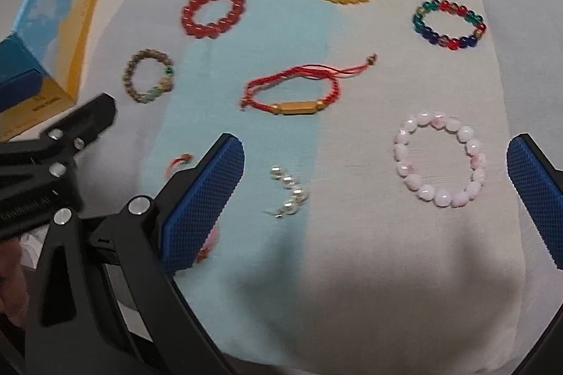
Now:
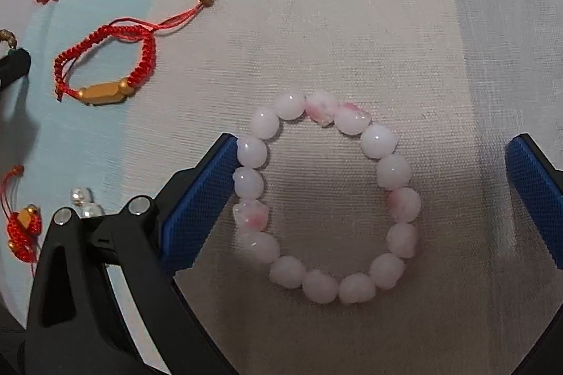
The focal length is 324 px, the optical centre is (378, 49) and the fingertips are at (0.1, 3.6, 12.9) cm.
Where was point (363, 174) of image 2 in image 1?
[458, 149]
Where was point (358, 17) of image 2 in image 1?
[453, 77]
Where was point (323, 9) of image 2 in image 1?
[434, 71]
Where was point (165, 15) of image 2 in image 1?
[344, 66]
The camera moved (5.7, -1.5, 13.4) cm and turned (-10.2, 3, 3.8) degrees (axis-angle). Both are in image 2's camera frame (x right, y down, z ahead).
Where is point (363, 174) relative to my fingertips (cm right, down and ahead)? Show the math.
Same point in image 1: (458, 149)
Lens distortion: small
Corrected for the turn = (458, 149) rotated by (10.2, -3, -3.8) degrees = (442, 83)
Parallax in y = 83 - 174 = -91 px
Pixels from centre = 83 - 49 = 34 px
Depth = (focal length · move down - pixels from centre · move ahead) / parallax = (324 · (-1.5) - 34 · 13.4) / (-91) = (-486 - 455.6) / (-91) = -941.6 / (-91) = 10.3 cm
Right of the camera ≈ -0.5 cm
Down from the camera ≈ 4.3 cm
Offset = (right, down, depth) - fingertips = (-0.5, 4.3, 10.3) - (0.1, 3.6, 12.9) = (-0.6, 0.7, -2.6) cm
Is that point where the fingertips would close? maybe
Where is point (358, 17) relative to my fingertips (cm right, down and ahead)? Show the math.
Same point in image 1: (453, 77)
Lens distortion: small
Corrected for the turn = (453, 77) rotated by (10.2, -3, -3.8) degrees = (435, 15)
Parallax in x = 435 - 358 = 77 px
Pixels from centre = 435 - 378 = 57 px
Depth = (focal length · move right - pixels from centre · move ahead) / parallax = (324 · 5.7 - 57 · 13.4) / 77 = (1846.8 - 763.8) / 77 = 1083 / 77 = 14.1 cm
Right of the camera = (x - centre x) · depth / focal length = (358 - 378) · 14.1 / 324 = -0.9 cm
Down from the camera = (y - centre y) · depth / focal length = (17 - 49) · 14.1 / 324 = -1.4 cm
Offset = (right, down, depth) - fingertips = (-0.9, -1.4, 14.1) - (0.1, 3.6, 12.9) = (-1.0, -5.0, 1.2) cm
Is that point where the fingertips would close? no
